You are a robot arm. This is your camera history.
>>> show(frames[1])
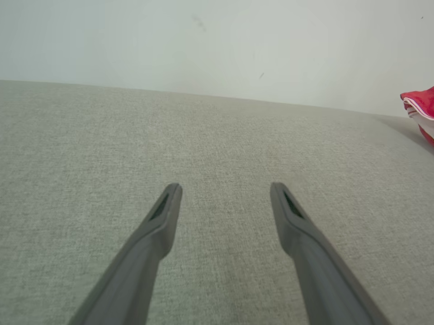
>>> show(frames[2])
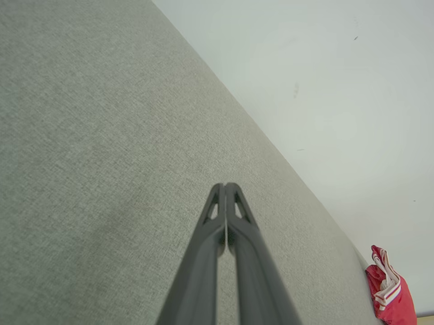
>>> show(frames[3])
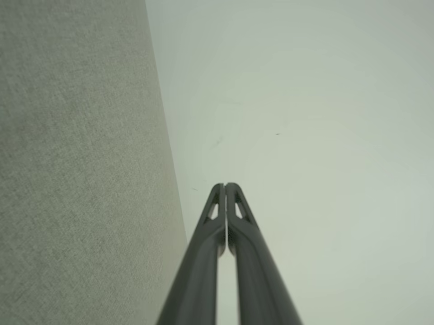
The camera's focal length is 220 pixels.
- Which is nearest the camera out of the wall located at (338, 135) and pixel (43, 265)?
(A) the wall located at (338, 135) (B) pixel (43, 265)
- B
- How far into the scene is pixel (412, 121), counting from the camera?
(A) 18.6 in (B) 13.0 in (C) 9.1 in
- A
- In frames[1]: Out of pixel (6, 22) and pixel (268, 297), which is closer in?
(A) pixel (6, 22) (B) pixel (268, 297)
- B
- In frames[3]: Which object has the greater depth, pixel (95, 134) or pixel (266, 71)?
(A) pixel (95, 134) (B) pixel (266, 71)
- B
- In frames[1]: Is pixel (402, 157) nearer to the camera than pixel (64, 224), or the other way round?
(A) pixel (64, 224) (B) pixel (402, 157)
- A
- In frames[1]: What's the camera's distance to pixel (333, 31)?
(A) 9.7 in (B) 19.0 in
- B
